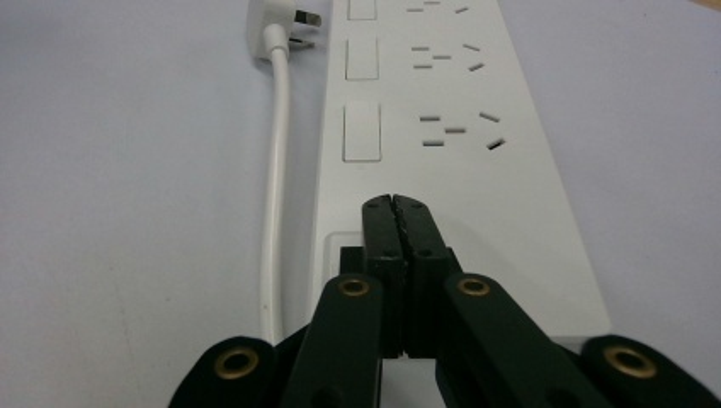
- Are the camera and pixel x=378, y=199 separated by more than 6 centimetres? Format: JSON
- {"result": true}
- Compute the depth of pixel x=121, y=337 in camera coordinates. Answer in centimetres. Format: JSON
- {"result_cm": 12.5}
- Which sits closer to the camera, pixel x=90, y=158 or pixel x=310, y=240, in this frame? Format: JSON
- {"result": "pixel x=310, y=240"}
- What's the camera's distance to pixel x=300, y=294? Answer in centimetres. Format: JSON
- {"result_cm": 13.2}
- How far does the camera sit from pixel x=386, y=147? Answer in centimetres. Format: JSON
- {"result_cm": 13.5}
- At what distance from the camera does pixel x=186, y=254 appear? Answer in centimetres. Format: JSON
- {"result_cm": 14.2}
